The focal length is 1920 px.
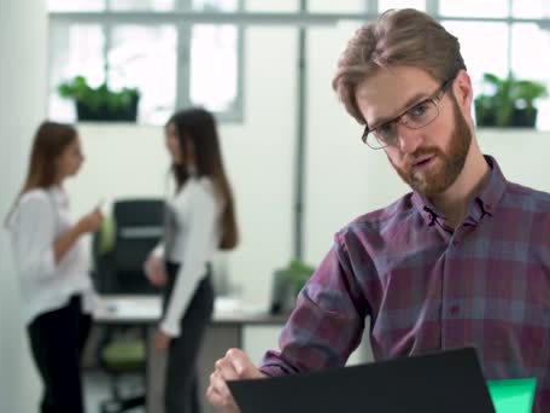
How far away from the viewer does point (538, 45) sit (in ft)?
34.9

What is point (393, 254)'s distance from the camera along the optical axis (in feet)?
8.17

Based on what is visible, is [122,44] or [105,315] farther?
[122,44]

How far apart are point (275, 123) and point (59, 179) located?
522 cm

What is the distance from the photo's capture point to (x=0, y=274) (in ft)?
24.9

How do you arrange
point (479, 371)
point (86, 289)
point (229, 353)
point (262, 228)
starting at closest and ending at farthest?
point (479, 371), point (229, 353), point (86, 289), point (262, 228)

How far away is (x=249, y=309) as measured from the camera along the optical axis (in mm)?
9043

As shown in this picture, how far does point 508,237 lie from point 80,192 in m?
9.88

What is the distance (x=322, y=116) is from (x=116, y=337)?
6.67 feet

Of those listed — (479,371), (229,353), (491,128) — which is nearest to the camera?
(479,371)

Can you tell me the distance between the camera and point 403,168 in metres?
2.39

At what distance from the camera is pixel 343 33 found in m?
12.2

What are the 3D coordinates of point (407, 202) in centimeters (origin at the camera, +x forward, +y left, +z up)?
(258, -18, 1)

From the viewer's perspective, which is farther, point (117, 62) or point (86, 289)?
point (117, 62)

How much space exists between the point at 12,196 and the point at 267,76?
4.85 metres

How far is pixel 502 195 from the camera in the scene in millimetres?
2453

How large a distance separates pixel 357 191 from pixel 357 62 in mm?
9935

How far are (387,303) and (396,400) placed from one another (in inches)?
17.4

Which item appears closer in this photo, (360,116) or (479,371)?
(479,371)

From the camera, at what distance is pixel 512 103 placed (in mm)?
8988

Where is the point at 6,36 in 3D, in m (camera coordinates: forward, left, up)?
(7.78, 1.09, 0.69)

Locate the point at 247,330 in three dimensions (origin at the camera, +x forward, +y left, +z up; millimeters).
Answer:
(9875, 140, -637)

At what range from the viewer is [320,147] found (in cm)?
1238
